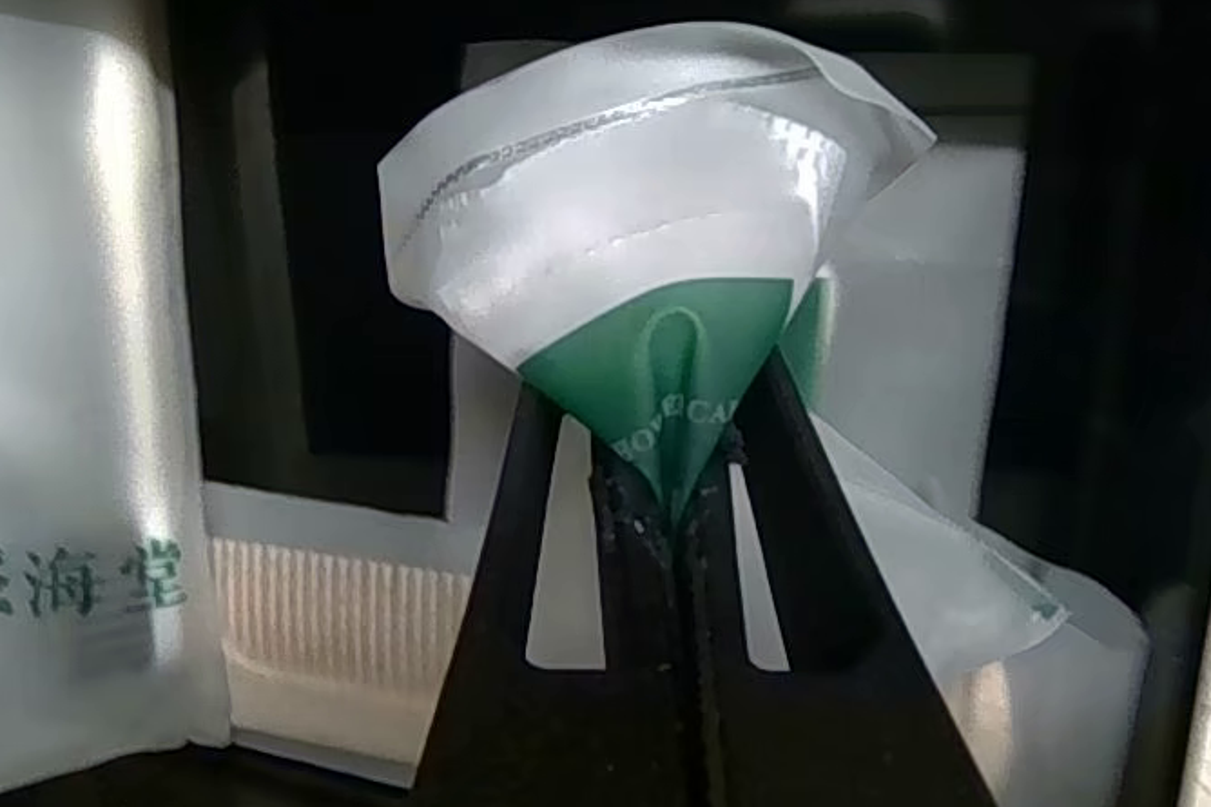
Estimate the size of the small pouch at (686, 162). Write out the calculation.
True span ≈ 4.3 cm
Edge pixels: (517, 372), (788, 36)
Span in pixels = sqrt((788 - 517)^2 + (372 - 36)^2) = 432 px
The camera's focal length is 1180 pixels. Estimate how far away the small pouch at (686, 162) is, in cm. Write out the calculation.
Depth = focal length * true span / span in pixels = 1180 * 4.3 / 432 = 11.7 cm
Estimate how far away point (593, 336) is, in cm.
11.3
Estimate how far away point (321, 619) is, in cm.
15.6
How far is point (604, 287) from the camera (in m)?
0.114
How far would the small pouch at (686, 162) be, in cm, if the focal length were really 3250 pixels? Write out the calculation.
Depth = focal length * true span / span in pixels = 3250 * 4.3 / 432 = 32.3 cm
